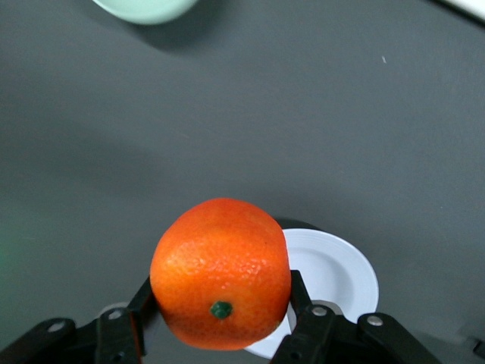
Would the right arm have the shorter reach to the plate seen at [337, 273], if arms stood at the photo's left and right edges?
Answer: Yes.
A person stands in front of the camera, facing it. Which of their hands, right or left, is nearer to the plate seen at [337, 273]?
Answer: Left.
